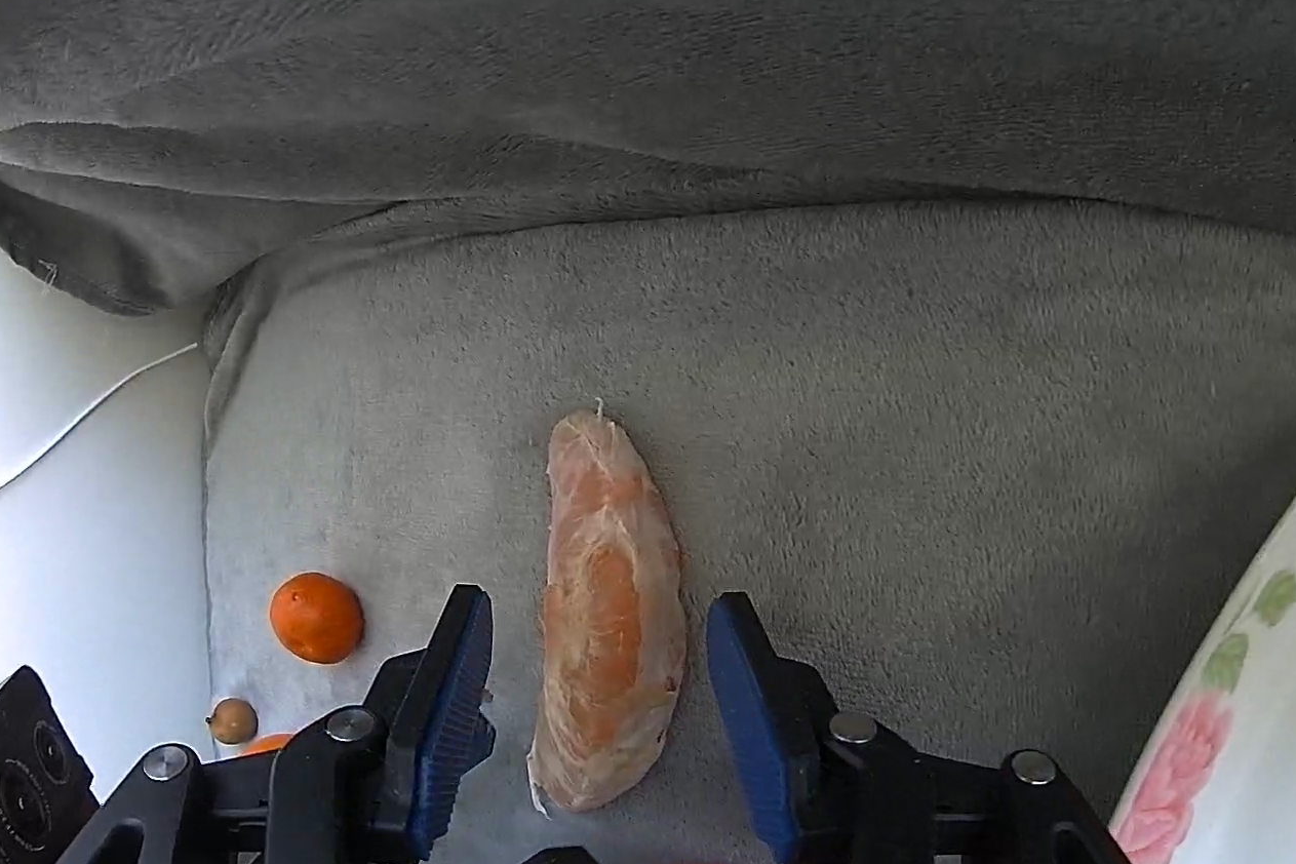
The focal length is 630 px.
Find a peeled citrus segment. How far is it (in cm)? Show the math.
Pixel: (609, 635)
Opposite edges: (542, 608), (686, 618)
Span in pixels = √((686 - 542)² + (618 - 608)²) = 144 px
Actual span ≈ 3.3 cm
Distance from the camera = focal length · actual span / span in pixels = 630 · 3.3 / 144 = 14.4 cm
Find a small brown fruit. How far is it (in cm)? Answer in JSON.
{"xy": [231, 718], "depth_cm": 28.7}
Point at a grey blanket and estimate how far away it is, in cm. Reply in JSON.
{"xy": [945, 435], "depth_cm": 11.5}
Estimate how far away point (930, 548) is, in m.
0.115
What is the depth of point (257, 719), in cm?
30.0
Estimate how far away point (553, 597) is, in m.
0.144
